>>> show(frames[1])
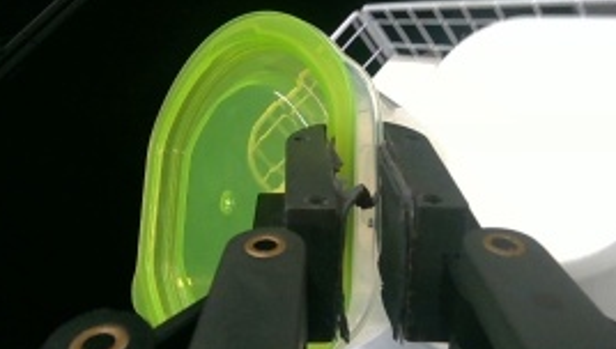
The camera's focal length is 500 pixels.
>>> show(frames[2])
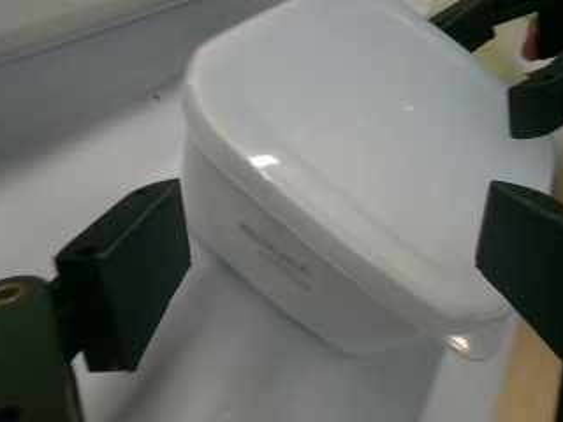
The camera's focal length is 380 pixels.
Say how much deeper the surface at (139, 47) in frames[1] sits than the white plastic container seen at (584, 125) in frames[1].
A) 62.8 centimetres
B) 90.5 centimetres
B)
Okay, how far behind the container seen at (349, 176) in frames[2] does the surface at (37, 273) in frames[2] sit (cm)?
2.5 centimetres
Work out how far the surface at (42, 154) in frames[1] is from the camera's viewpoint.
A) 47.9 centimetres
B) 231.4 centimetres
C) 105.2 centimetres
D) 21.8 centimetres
C)
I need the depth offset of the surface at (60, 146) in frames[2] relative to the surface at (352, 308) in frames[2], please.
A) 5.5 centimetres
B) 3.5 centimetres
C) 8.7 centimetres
B)
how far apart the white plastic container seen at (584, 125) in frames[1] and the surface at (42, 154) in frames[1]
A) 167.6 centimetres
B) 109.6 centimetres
B)
